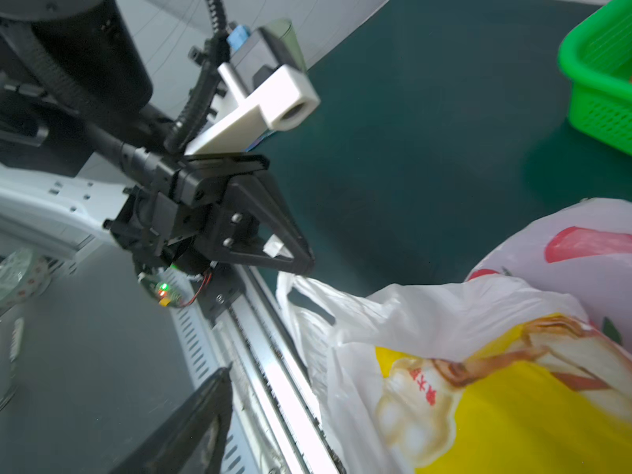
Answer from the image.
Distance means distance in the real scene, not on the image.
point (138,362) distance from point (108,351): 7.8 cm
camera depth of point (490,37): 48.4 cm
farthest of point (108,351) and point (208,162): point (108,351)
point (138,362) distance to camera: 42.2 cm
